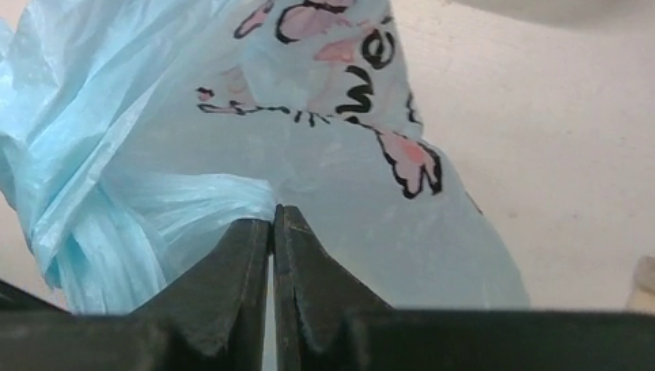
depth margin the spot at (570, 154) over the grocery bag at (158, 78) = 12.9 inches.
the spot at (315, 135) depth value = 6.4 inches.
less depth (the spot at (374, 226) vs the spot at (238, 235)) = The spot at (238, 235).
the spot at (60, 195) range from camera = 4.5 inches.
